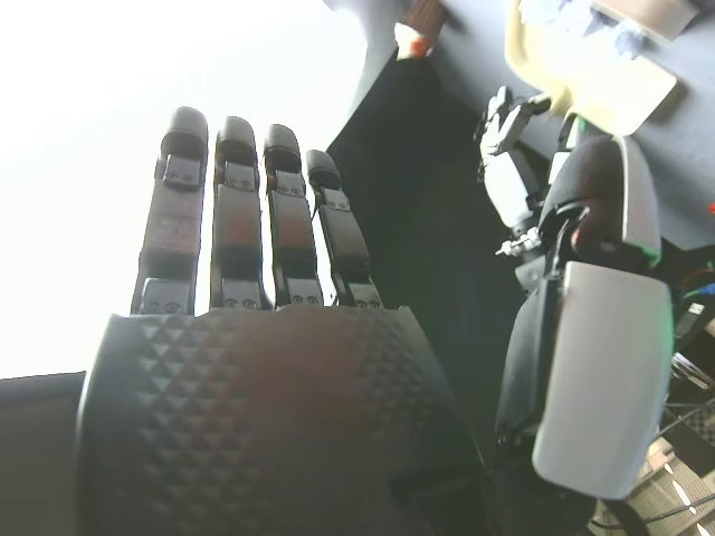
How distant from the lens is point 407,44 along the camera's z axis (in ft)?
1.983

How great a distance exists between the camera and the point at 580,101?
0.483 metres
